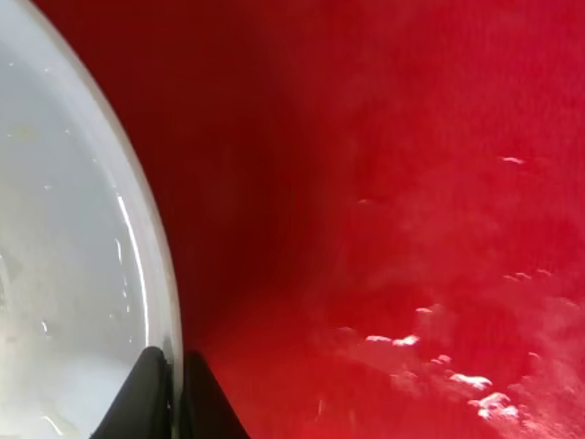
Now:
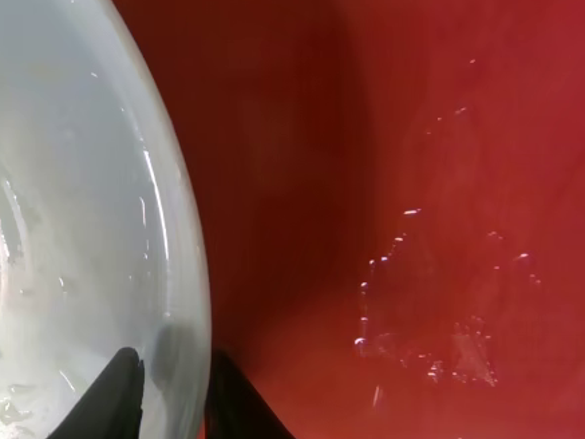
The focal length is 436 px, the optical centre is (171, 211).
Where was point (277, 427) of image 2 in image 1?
on the gripper
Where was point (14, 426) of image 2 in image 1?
out of view
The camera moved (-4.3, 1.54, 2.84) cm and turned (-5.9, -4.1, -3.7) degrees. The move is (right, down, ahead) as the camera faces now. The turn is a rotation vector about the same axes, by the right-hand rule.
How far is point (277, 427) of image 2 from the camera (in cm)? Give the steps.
In image 1: it moves with the camera, so can't triangulate
Depth by eye ≈ 6.1 cm
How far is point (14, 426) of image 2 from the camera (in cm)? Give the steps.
In image 1: out of view, so can't triangulate
Depth by eye ≈ 12.0 cm
